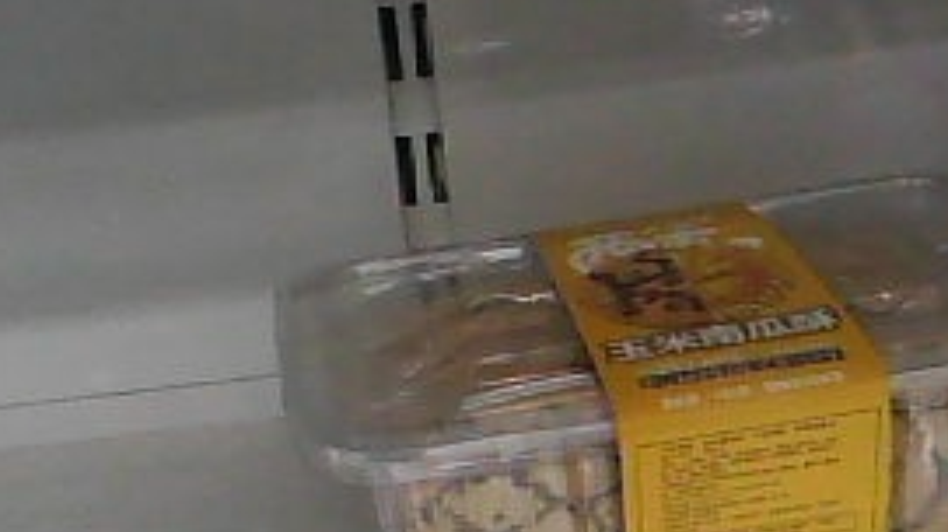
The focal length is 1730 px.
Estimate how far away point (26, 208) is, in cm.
65.8
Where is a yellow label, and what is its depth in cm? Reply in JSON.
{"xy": [690, 428], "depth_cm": 45.5}
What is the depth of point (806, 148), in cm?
64.9
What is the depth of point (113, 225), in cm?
66.1
